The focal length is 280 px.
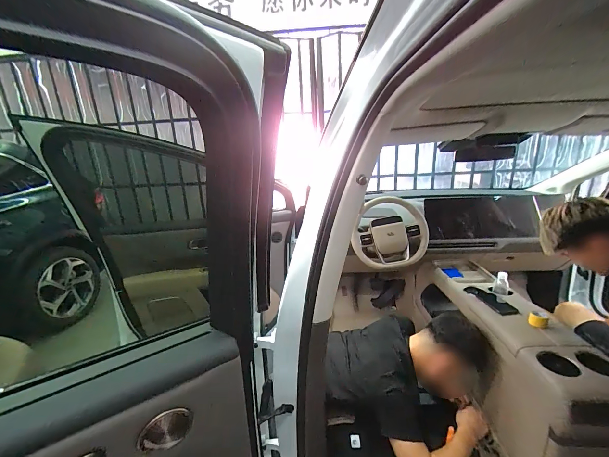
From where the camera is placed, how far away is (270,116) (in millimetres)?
599

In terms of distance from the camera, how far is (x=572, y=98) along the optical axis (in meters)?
0.809

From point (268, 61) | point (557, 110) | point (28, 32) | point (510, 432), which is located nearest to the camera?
point (28, 32)

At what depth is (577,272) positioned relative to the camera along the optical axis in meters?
1.764

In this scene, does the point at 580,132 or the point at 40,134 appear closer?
the point at 580,132

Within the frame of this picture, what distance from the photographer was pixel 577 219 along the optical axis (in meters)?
0.950

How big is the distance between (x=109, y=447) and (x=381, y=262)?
122.6cm

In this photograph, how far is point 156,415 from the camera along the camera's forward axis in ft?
1.556

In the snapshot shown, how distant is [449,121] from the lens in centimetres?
95.0

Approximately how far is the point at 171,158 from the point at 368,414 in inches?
54.91

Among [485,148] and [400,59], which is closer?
[400,59]

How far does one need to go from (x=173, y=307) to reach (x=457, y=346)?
1.350 metres

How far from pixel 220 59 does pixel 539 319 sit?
1.232 metres

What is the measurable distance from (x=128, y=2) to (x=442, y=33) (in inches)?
10.94

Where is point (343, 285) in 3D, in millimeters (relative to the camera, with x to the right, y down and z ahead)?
(296, 431, 2132)

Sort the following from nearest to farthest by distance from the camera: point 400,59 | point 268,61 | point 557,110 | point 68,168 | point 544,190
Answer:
point 400,59, point 268,61, point 557,110, point 68,168, point 544,190

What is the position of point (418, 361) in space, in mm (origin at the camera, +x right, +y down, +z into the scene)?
(452, 528, 1116)

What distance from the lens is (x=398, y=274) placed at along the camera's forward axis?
6.837 feet

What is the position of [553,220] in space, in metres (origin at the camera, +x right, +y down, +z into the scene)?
(0.904, -0.031, 1.022)

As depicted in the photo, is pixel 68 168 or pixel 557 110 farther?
pixel 68 168

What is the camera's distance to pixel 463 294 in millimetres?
1283

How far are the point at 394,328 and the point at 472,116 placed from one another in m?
0.877

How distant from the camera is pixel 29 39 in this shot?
0.717 feet
